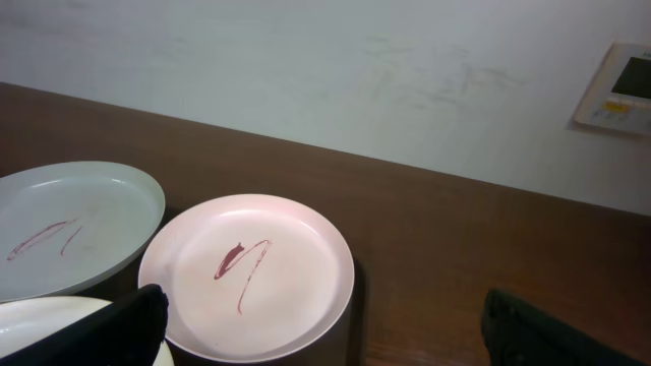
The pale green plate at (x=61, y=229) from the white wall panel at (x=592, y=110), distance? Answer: 30 inches
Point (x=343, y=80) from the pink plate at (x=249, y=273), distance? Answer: 15 inches
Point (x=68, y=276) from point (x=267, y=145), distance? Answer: 15 inches
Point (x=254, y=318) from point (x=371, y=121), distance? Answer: 17 inches
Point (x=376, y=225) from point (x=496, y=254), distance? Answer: 6 inches
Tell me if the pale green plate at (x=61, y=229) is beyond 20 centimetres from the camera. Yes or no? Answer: yes
